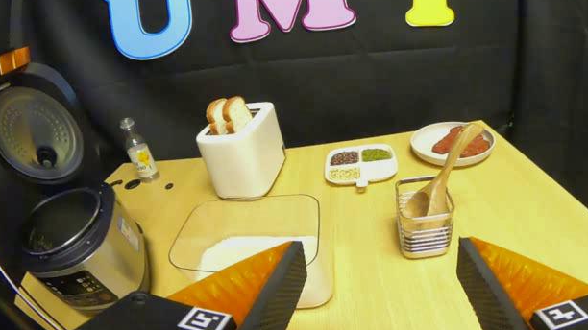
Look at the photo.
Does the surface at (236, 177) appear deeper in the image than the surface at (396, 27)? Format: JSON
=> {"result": false}
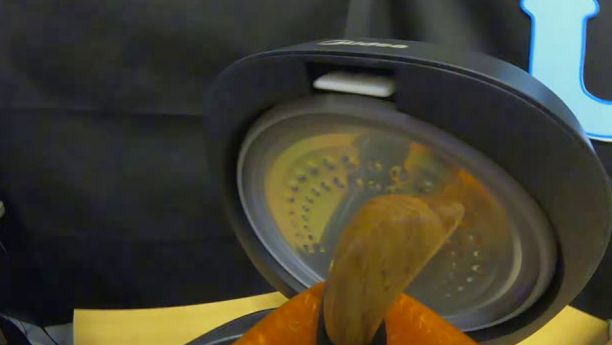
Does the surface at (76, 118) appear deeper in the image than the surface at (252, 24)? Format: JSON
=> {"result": false}
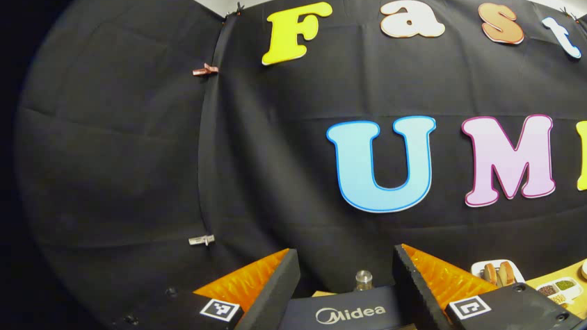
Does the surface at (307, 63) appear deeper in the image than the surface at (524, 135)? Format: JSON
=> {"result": true}
